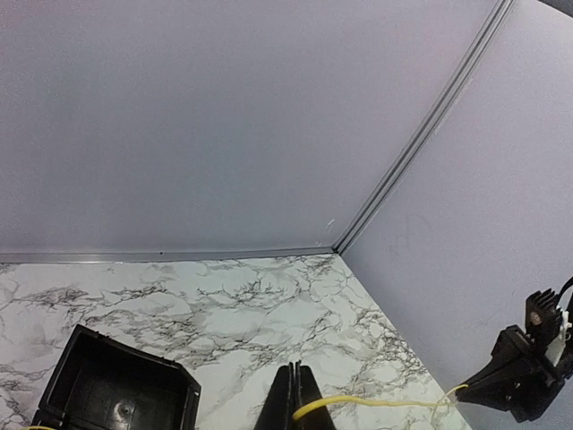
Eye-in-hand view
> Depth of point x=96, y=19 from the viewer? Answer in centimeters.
about 25.4cm
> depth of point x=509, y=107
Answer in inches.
about 22.2in
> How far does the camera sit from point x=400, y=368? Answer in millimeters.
about 614mm
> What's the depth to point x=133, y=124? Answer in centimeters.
about 37.8cm
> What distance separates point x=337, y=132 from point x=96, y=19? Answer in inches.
about 18.9in
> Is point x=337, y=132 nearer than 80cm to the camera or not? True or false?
true
